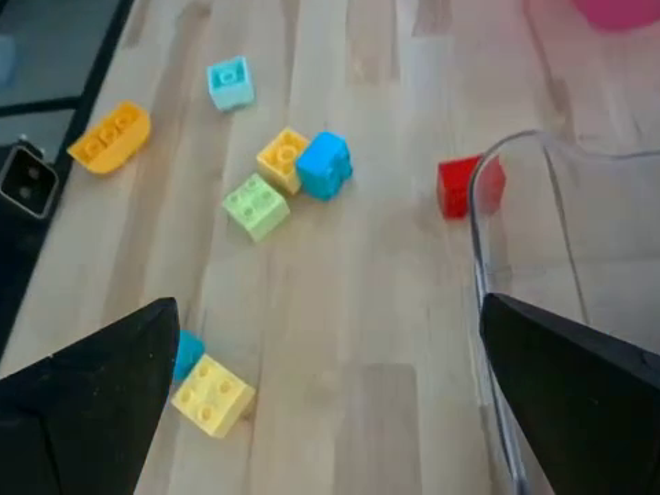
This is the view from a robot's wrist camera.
Operator: is point <297, 224> nearer to camera compared to point <318, 429>
[a] No
[b] Yes
Robot: a
Operator: Distance from camera: which is greater, point <121, 57> or point <217, 447>?
[a] point <217, 447>
[b] point <121, 57>
Robot: b
Operator: Estimate depth: point <44, 370>.
[a] 131 millimetres
[b] 67 millimetres
Robot: b
Operator: Can you tell me whether point <231, 43> or point <543, 213> is closer to the camera?
[a] point <231, 43>
[b] point <543, 213>
Robot: b
Operator: Report the point-to-point distance between point <217, 447> and point <543, 213>.
[a] 232 millimetres
[b] 107 millimetres
[c] 49 millimetres
Robot: a
